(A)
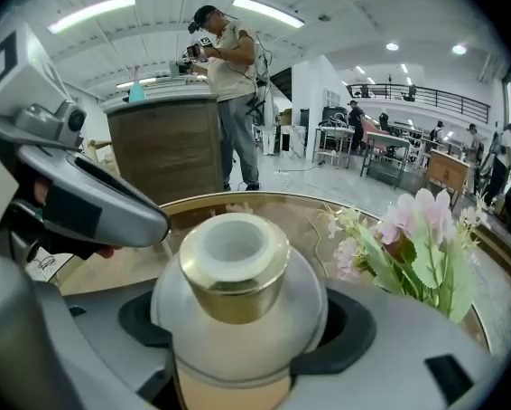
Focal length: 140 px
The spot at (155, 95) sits 3.19m from the camera.
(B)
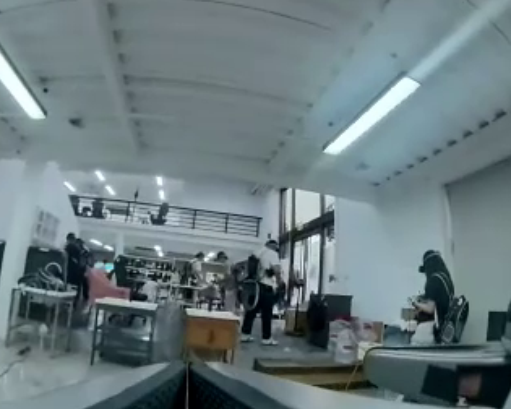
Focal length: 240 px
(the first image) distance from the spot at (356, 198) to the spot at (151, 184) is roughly 1.74m
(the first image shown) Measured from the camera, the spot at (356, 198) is 1.31m away.
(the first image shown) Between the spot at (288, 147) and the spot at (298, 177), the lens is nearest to the spot at (298, 177).
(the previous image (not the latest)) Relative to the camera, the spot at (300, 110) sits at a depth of 3.24m.
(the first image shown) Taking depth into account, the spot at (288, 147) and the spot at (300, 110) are 1.23m apart.
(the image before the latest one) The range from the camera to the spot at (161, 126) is 0.43m.
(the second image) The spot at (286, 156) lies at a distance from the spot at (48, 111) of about 2.96m.
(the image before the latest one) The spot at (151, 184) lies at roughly 0.51m from the camera.
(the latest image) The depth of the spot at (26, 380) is 1.11m.
